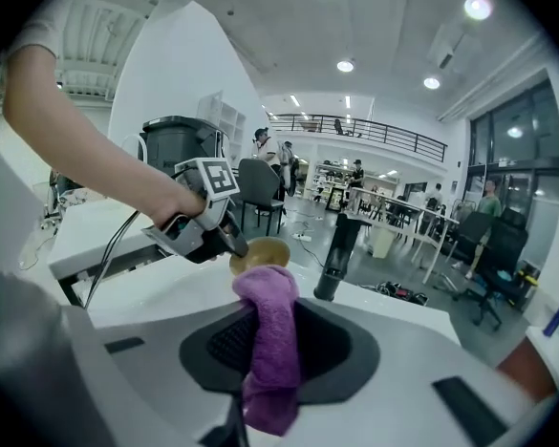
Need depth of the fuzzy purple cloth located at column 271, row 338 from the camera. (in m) 0.08
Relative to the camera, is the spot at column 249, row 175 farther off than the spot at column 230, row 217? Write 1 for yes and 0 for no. 1
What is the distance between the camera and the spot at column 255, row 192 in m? 1.26
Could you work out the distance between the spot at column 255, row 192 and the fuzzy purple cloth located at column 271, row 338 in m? 1.24
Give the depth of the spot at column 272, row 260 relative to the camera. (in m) 0.29
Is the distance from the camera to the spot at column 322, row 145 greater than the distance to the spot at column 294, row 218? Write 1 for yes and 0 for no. 1
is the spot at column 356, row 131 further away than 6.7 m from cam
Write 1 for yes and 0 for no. 0
